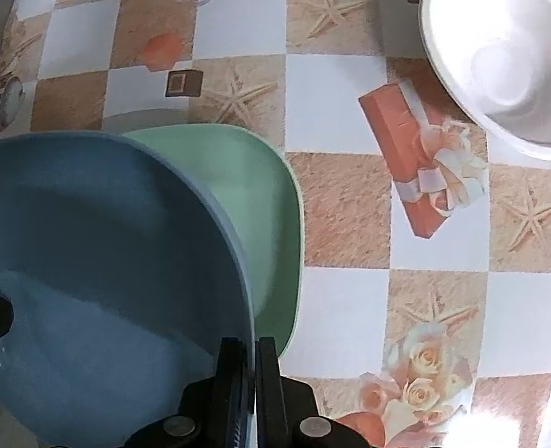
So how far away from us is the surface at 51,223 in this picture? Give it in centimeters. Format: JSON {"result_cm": 13.7}
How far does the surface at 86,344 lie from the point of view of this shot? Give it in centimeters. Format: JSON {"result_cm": 14.8}
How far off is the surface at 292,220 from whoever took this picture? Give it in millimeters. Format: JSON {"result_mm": 194}
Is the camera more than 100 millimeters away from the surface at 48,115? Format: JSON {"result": true}
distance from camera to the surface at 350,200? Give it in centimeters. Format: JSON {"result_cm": 22.3}
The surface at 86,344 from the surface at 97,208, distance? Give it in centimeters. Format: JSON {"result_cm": 6.1}
